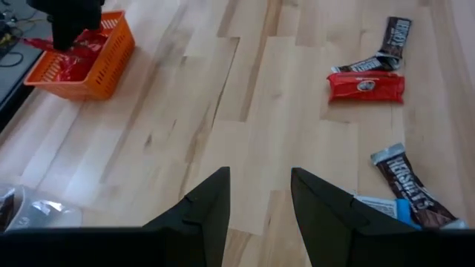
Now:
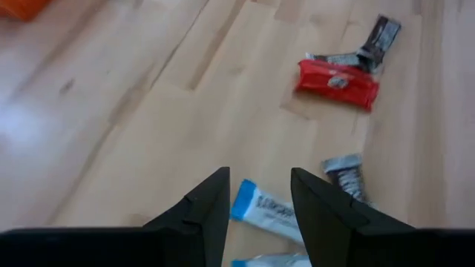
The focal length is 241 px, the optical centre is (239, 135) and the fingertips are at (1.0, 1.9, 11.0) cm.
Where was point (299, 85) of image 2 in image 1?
[332, 96]
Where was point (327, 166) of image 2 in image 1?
[376, 158]
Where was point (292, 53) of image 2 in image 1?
[320, 70]
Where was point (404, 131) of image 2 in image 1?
[439, 113]
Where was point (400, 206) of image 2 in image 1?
[453, 186]
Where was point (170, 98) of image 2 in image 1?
[228, 132]
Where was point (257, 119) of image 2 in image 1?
[304, 133]
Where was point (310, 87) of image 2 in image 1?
[343, 95]
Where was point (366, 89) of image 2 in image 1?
[393, 85]
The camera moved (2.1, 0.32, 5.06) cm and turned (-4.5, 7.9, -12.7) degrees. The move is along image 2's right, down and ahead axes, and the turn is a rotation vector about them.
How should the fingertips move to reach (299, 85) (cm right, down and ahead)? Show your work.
Same point in image 1: (332, 96)
Lens distortion: small
With the camera's turn undone = (332, 96) rotated by (4.5, -7.9, 12.7) degrees = (305, 96)
Disparity in y = 96 − 85 = 11 px
Pixels from centre = 96 − 135 = -39 px
Depth = (focal length × move down − pixels from centre × move ahead) ÷ disparity = (241 × 0.32 − (-39) × 5.06) ÷ 11 = (77.12 − (-197.34)) ÷ 11 = 274.46 ÷ 11 = 25.0 cm
Right of the camera = (x − centre x) × depth ÷ focal length = (299 − 239) × 25.0 ÷ 241 = 6.2 cm
Down from the camera = (y − centre y) × depth ÷ focal length = (85 − 135) × 25.0 ÷ 241 = -5.2 cm
From the fingertips = (right, down, depth) − fingertips = (6.2, -5.2, 25.0) − (1.0, 1.9, 11.0) = (5.2, -7.1, 14.0) cm
Would closing now pinch that exact spot? no
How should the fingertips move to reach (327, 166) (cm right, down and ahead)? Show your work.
Same point in image 1: (376, 158)
Lens distortion: small
With the camera's turn undone = (376, 158) rotated by (4.5, -7.9, 12.7) degrees = (329, 162)
Disparity in y = 162 − 166 = -4 px, too small to triangulate
Estimated depth ≈ 21.4 cm
Right of the camera = (x − centre x) × depth ÷ focal length = (327 − 239) × 21.4 ÷ 241 = 7.8 cm
Down from the camera = (y − centre y) × depth ÷ focal length = (166 − 135) × 21.4 ÷ 241 = 2.8 cm
From the fingertips = (right, down, depth) − fingertips = (7.8, 2.8, 21.4) − (1.0, 1.9, 11.0) = (6.8, 0.9, 10.4) cm
Would closing now pinch that exact spot? no
